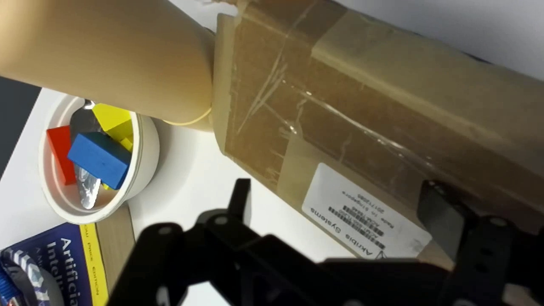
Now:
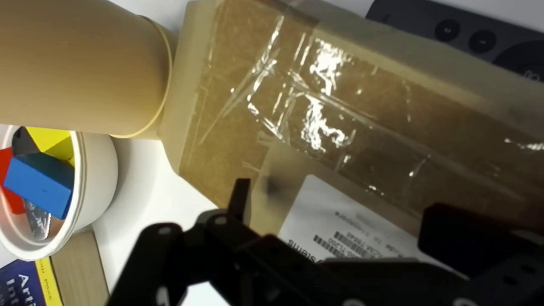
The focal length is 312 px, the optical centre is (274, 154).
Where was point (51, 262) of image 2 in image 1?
[96, 227]
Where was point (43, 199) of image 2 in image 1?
[100, 171]
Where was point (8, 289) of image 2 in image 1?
[48, 251]
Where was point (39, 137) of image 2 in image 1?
[103, 118]
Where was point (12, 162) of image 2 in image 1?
[77, 137]
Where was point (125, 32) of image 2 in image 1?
[201, 40]
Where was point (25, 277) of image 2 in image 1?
[68, 240]
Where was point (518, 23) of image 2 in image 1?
[504, 62]
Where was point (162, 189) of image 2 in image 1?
[198, 173]
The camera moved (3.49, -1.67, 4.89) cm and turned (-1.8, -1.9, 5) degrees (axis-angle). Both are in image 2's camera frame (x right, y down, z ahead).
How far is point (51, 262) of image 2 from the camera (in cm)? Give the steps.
Same point in image 1: (96, 227)
Lens distortion: small
Corrected for the turn = (96, 227) rotated by (1.8, 1.9, -5) degrees = (117, 230)
Parallax in x = 117 - 51 = 66 px
Pixels from centre = 117 - 274 = -157 px
Depth = (focal length × move right - pixels from centre × move ahead) / parallax = (312 × 3.49 - (-157) × 4.89) / 66 = (1088.88 - (-767.73)) / 66 = 1856.61 / 66 = 28.1 cm
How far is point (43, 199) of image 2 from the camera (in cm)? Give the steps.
Same point in image 1: (100, 171)
Lens distortion: small
Corrected for the turn = (100, 171) rotated by (1.8, 1.9, -5) degrees = (115, 175)
Parallax in x = 115 - 43 = 72 px
Pixels from centre = 115 - 274 = -159 px
Depth = (focal length × move right - pixels from centre × move ahead) / parallax = (312 × 3.49 - (-159) × 4.89) / 72 = (1088.88 - (-777.51)) / 72 = 1866.39 / 72 = 25.9 cm
